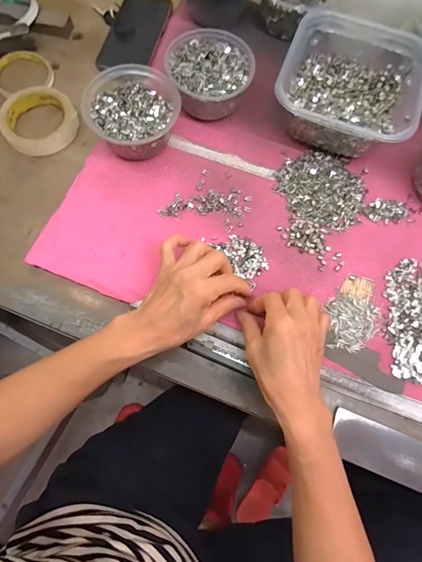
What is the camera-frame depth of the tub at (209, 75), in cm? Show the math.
Edge pixels: (209, 28), (209, 121)
Real span across the view ≈ 12.6 cm
Span in pixels = 121 − 28 = 93 px
Focal length ≈ 340 px
Depth = focal length × real span ÷ span in pixels = 340 × 12.6 ÷ 93 = 46.1 cm
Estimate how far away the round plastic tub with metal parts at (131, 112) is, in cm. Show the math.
Edge pixels: (80, 109), (181, 109)
Real span across the view ≈ 13.0 cm
Span in pixels = 181 − 80 = 101 px
Depth = focal length × real span ÷ span in pixels = 340 × 13.0 ÷ 101 = 43.8 cm
